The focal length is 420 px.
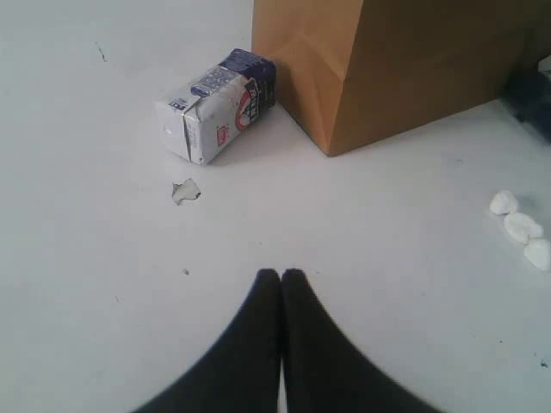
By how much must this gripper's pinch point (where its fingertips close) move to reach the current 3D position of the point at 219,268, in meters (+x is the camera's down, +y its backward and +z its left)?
(0.019, -0.145, 0.036)

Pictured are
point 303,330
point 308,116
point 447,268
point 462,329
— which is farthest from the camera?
point 308,116

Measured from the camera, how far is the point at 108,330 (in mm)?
231

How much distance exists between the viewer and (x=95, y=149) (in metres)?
0.335

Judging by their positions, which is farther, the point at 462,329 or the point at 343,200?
the point at 343,200

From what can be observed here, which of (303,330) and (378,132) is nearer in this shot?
(303,330)

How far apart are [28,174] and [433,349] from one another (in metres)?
0.294

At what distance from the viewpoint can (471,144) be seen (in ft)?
1.232

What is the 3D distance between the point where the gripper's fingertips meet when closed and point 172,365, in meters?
0.130

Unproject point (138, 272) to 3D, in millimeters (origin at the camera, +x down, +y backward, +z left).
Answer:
(52, -259, 83)

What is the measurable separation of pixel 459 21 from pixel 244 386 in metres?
0.311

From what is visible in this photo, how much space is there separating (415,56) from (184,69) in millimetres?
229

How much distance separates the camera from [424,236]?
0.973 ft

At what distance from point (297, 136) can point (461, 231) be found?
0.149m

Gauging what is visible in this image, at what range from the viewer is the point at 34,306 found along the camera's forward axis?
0.783ft

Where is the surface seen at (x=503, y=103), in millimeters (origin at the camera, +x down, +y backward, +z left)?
(-83, -422, -226)

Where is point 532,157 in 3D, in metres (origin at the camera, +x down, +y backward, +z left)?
(-0.025, -0.368, -0.222)

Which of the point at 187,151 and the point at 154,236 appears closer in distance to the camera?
the point at 154,236

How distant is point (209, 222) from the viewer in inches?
11.45

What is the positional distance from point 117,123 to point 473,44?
294 millimetres

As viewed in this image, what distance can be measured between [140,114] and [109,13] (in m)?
0.212

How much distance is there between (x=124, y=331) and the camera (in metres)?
0.232

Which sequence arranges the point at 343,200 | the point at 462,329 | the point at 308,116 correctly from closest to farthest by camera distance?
1. the point at 462,329
2. the point at 343,200
3. the point at 308,116

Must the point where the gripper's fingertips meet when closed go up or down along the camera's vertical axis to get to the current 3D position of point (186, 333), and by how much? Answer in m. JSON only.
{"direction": "down", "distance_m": 0.048}

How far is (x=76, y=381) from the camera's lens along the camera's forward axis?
212 millimetres

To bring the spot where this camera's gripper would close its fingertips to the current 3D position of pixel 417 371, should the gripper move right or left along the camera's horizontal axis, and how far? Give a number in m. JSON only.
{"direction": "right", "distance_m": 0.075}

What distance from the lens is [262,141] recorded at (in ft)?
1.174
